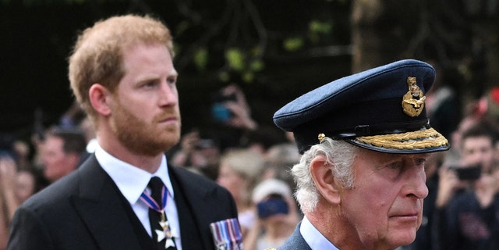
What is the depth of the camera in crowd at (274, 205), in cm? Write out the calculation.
Opposite edges: (256, 209), (287, 203)
Physical size ≈ 20.8 cm
Size in pixels = √((287 - 256)² + (209 - 203)²) = 32 px
Focal length ≈ 2090 px
Depth = focal length · physical size / size in pixels = 2090 · 20.8 / 32 = 1358.5 cm
